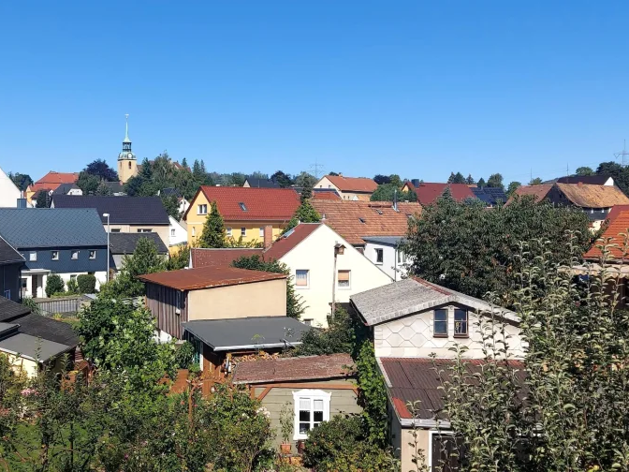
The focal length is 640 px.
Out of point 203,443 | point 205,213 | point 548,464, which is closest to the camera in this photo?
point 548,464

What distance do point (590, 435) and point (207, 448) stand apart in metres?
6.53

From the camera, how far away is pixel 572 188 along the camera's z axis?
64450mm

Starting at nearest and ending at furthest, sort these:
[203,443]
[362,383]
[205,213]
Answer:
[203,443], [362,383], [205,213]

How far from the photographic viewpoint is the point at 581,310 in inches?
235

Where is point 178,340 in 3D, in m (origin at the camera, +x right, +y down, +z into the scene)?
(-5.03, 3.87, 24.11)

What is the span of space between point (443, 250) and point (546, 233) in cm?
403

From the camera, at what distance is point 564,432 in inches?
196

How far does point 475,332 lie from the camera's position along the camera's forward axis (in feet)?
48.8

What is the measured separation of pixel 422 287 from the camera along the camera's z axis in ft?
57.8

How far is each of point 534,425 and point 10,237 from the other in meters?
46.8

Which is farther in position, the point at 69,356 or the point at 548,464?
the point at 69,356

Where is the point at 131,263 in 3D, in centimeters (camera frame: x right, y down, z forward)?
(-927, 140, 3314)

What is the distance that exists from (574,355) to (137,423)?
6.77 meters

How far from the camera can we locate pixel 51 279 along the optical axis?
44.1 m

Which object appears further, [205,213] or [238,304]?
[205,213]

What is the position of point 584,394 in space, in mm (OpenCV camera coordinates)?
(2197, 1292, 5158)

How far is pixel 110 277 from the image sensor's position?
48208mm

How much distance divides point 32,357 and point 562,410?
17552mm

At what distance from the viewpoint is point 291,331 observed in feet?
70.3

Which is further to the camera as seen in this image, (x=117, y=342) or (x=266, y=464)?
(x=117, y=342)

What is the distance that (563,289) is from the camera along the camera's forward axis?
5.74m

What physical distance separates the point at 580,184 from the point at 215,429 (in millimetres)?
63288
